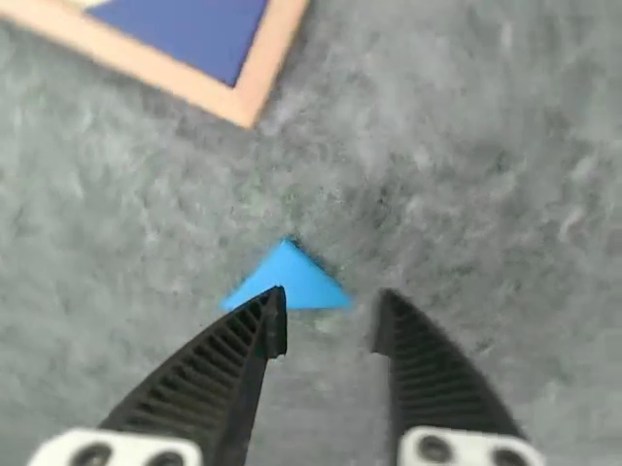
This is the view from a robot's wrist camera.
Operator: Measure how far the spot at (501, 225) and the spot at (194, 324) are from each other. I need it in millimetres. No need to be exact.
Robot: Best guess: 122 millimetres.
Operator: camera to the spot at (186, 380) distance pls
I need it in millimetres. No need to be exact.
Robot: Estimated at 92 millimetres.
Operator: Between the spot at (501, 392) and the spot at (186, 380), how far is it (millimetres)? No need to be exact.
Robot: approx 147 millimetres
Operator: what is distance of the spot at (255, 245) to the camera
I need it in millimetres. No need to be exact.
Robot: About 161 millimetres from the camera.
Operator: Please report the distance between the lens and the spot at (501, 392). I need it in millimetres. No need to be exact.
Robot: Roughly 186 millimetres.
